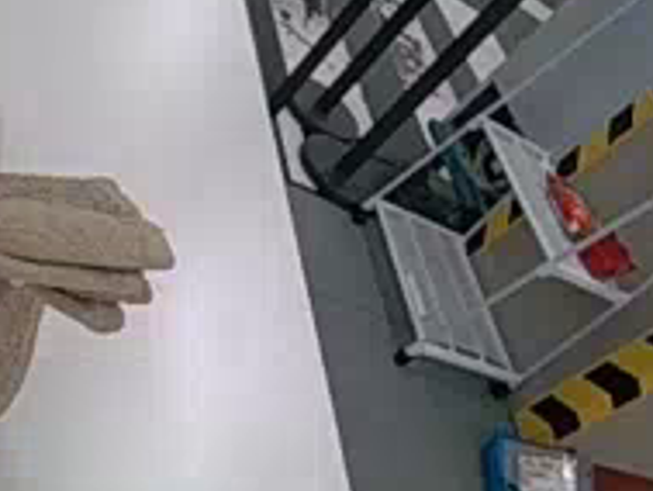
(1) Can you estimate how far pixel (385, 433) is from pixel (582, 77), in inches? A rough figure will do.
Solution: 50
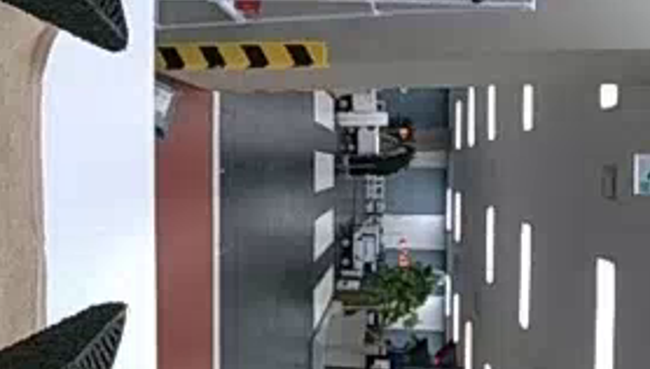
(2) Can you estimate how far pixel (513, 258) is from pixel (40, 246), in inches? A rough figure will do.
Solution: 281
